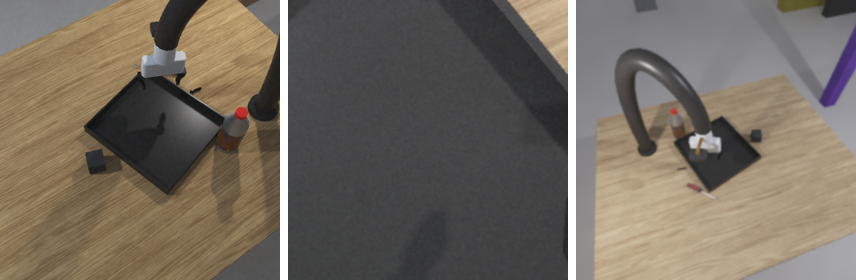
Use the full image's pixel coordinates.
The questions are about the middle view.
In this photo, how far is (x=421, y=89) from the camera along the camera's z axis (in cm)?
21.4

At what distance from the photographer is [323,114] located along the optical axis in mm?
221

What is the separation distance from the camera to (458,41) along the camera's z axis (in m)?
0.205

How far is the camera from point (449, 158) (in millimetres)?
225

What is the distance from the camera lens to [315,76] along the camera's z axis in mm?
215

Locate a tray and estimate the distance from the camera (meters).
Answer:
[362,161], 0.229 meters
